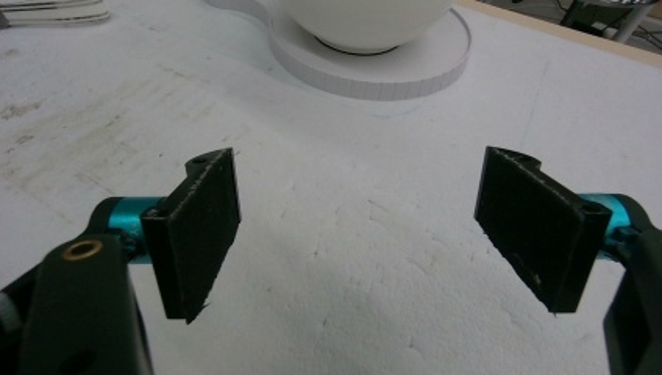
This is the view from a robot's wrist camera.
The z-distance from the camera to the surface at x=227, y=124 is 216mm.
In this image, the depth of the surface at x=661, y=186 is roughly 202mm.
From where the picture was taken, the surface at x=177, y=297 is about 75mm away.
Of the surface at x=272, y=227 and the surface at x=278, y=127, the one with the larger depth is the surface at x=278, y=127.
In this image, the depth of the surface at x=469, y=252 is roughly 167mm.
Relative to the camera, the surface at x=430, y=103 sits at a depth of 240mm.
